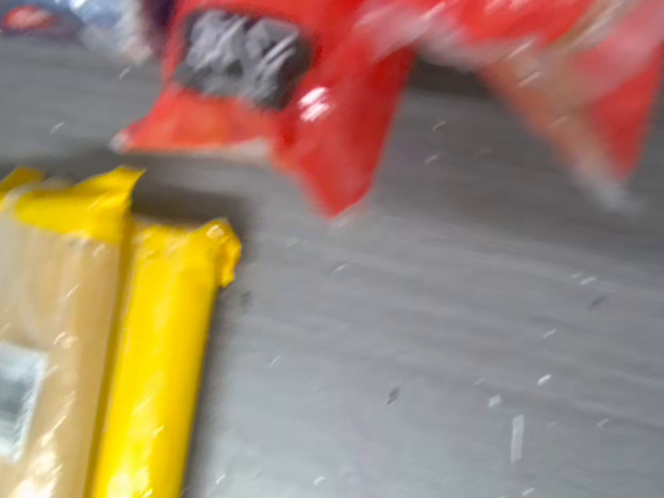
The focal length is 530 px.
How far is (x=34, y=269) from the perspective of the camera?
21.1cm

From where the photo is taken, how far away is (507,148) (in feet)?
0.719

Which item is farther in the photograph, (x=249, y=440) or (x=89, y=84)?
(x=89, y=84)

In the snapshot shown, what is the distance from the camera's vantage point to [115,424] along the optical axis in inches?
8.51

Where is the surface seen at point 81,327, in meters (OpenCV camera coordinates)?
(-0.097, 0.028, 0.207)

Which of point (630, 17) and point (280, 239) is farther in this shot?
point (280, 239)

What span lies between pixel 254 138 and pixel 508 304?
131 millimetres

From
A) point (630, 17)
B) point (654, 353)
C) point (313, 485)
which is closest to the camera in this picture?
point (630, 17)

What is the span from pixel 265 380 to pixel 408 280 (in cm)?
7.6

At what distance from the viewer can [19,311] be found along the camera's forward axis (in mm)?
210

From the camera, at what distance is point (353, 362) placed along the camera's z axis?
0.230 m

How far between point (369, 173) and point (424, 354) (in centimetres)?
10.3

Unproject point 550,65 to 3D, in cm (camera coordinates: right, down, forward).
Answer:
(5.0, -3.9, 11.9)

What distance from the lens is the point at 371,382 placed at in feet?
0.748

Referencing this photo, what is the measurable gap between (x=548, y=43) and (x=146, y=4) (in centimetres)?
10.6

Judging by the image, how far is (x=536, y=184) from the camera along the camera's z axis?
216 millimetres

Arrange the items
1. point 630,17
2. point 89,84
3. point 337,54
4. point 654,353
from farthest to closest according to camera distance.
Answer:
point 89,84 > point 654,353 > point 337,54 > point 630,17

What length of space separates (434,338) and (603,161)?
11.0 cm

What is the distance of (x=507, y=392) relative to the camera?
216mm

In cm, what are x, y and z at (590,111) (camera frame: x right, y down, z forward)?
(6.1, -3.1, 12.3)

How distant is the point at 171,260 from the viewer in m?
0.218

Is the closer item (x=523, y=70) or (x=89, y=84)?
(x=523, y=70)

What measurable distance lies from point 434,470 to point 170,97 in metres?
0.171
